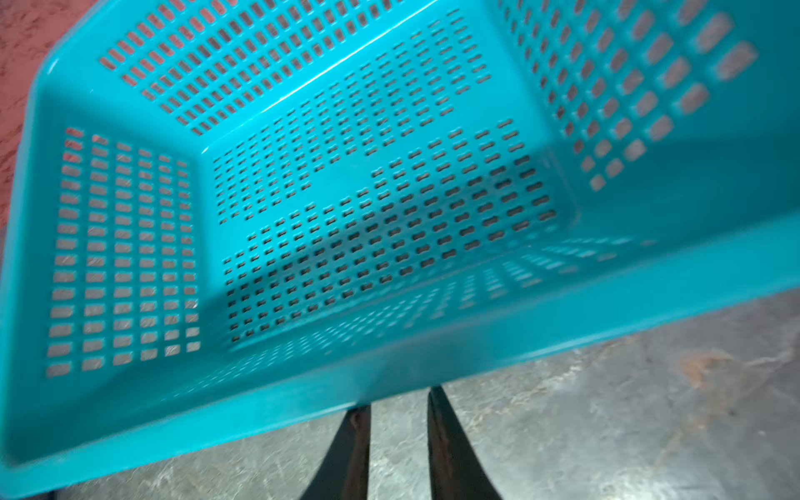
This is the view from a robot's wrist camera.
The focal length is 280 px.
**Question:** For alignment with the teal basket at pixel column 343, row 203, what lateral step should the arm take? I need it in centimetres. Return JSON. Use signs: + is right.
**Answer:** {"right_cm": -4.2}

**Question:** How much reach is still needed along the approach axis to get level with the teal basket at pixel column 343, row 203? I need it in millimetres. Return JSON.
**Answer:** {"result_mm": 143}

